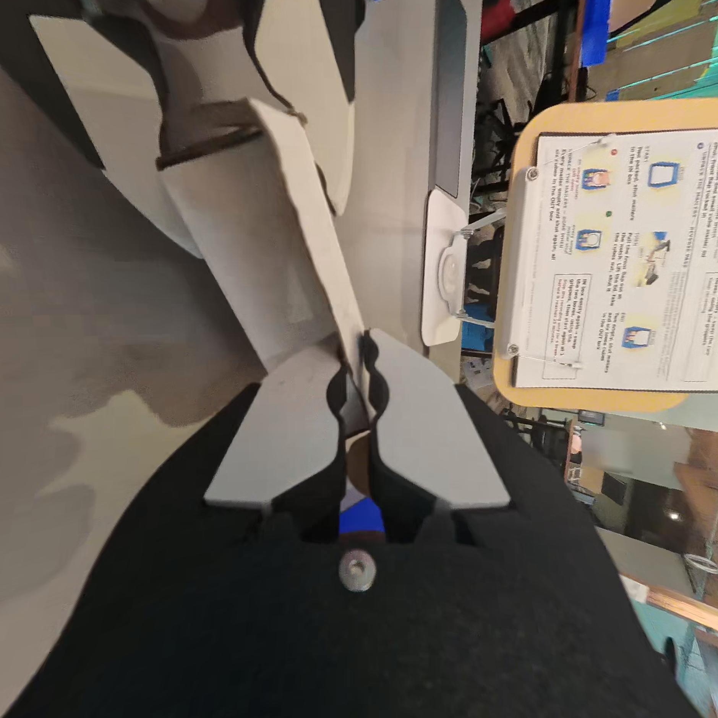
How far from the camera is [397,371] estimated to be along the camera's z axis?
0.10 meters

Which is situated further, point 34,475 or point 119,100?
point 34,475

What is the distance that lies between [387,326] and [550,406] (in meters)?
0.23

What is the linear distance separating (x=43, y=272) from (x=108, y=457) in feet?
0.31

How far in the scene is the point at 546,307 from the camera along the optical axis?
363mm

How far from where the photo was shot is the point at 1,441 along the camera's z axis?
0.441 feet

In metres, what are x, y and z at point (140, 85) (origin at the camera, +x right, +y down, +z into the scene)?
(-0.072, -0.091, 0.102)

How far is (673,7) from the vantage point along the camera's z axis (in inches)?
137.56

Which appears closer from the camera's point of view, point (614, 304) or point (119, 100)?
point (119, 100)

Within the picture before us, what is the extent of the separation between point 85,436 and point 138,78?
0.16 meters

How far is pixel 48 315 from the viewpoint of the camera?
0.463ft

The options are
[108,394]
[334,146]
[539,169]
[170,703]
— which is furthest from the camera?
[539,169]

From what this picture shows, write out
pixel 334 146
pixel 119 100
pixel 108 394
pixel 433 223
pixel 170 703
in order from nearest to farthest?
pixel 170 703 < pixel 119 100 < pixel 334 146 < pixel 108 394 < pixel 433 223

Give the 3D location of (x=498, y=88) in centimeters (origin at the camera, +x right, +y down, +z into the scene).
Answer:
(125.2, -240.6, 270.0)

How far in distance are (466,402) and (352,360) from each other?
1.81 inches

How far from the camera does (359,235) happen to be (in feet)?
1.03

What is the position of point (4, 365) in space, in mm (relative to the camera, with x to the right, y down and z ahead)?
(-150, 2, 133)

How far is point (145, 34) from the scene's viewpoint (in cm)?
10.5

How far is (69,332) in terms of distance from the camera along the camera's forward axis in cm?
14.8

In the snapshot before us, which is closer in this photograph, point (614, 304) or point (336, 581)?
point (336, 581)

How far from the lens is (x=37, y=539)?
0.15 meters

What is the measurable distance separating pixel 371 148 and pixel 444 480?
13.70 inches

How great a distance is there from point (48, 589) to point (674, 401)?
0.58 metres
